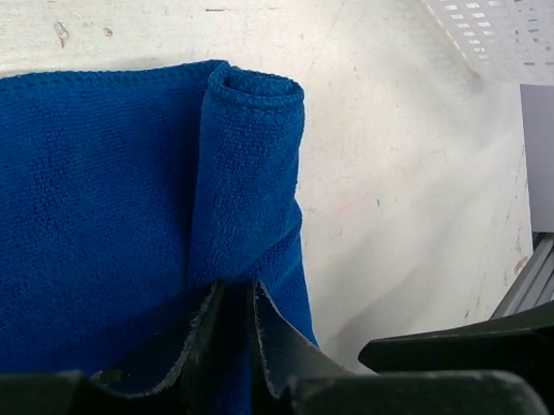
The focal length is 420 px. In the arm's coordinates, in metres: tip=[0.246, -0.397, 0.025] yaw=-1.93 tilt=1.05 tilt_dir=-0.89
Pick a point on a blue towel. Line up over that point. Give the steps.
Blue towel: pixel (78, 199)
Where the gripper would land: (235, 288)
Offset right in the picture ≈ -0.052 m
Offset up in the picture ≈ 0.030 m
Picture right, in the arm's axes = (cos(yaw), sin(yaw)) = (cos(-1.93), sin(-1.93)) = (-0.352, -0.936)
Picture up, in the arm's axes = (-sin(yaw), cos(yaw)) = (0.936, -0.352)
Move = offset right × picture right + offset up × picture up = -0.052 × (-0.352, -0.936) + 0.030 × (0.936, -0.352) = (0.046, 0.038) m
New position = tip + move = (0.246, -0.397) + (0.046, 0.038) = (0.292, -0.359) m
Length of the move = √(0.046² + 0.038²) = 0.060 m
Lined up already (within 0.02 m)? 0.060 ≥ 0.02, so no
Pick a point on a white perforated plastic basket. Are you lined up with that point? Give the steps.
White perforated plastic basket: pixel (517, 16)
Where the gripper would land: (235, 288)
Offset right in the picture ≈ 0.183 m
Offset up in the picture ≈ 0.146 m
Picture right, in the arm's axes = (cos(yaw), sin(yaw)) = (cos(-1.93), sin(-1.93)) = (-0.352, -0.936)
Picture up, in the arm's axes = (-sin(yaw), cos(yaw)) = (0.936, -0.352)
Move = offset right × picture right + offset up × picture up = 0.183 × (-0.352, -0.936) + 0.146 × (0.936, -0.352) = (0.072, -0.223) m
New position = tip + move = (0.246, -0.397) + (0.072, -0.223) = (0.318, -0.620) m
Length of the move = √(0.072² + (-0.223)²) = 0.234 m
Lined up (within 0.02 m)? 0.234 ≥ 0.02, so no
